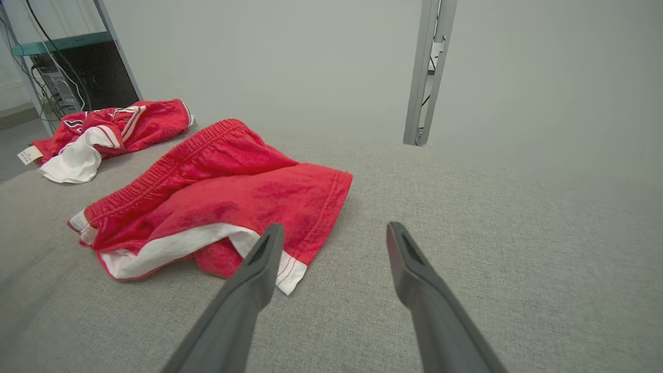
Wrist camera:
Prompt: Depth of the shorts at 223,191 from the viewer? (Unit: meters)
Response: 0.196 m.

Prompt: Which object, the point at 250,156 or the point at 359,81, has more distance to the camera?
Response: The point at 359,81, I'd say.

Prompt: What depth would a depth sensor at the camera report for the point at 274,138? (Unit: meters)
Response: About 0.453 m.

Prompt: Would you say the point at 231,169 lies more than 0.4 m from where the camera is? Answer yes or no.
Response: No.

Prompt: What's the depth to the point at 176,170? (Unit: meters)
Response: It's 0.257 m away.

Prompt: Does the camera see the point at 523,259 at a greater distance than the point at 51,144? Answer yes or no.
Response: No.

